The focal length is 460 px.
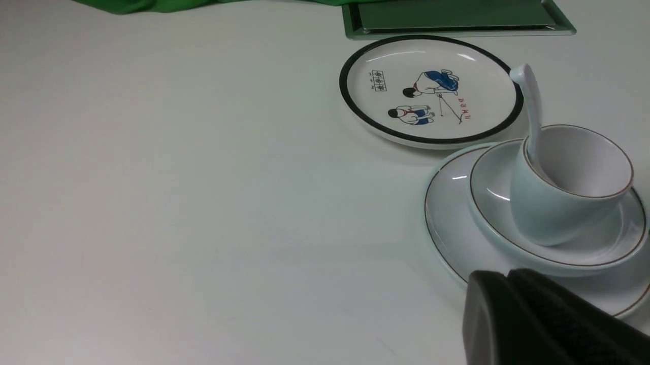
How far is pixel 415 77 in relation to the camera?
1.733ft

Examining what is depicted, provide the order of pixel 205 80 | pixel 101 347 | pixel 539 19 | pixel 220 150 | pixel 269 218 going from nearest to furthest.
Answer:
1. pixel 101 347
2. pixel 269 218
3. pixel 220 150
4. pixel 205 80
5. pixel 539 19

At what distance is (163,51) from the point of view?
1.897 ft

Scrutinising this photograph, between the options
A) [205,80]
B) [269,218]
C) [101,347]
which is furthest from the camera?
[205,80]

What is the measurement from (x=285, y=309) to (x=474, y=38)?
0.44 meters

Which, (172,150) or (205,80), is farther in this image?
(205,80)

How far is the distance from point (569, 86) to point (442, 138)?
0.649ft

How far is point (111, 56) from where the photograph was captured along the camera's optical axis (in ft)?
1.88

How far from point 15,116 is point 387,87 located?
40.5cm

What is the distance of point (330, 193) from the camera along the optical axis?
41.9 centimetres

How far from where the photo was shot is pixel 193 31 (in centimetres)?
61.2

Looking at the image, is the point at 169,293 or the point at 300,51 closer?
the point at 169,293

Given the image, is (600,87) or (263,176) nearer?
(263,176)

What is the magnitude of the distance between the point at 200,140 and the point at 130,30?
25.5cm

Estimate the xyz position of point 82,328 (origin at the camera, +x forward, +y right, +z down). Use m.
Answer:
(0.332, -0.175, 0.101)

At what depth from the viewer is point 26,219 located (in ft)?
1.31

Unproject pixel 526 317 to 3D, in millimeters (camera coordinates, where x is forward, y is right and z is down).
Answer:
(93, 41, 26)

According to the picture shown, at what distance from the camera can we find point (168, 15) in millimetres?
639

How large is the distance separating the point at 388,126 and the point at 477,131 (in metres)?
0.09

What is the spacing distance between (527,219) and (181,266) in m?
0.27

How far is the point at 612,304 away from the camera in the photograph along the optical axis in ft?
1.10

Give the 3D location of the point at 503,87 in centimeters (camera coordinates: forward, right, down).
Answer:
(50.2, 19.4, -11.0)

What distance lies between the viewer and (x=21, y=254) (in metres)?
0.38
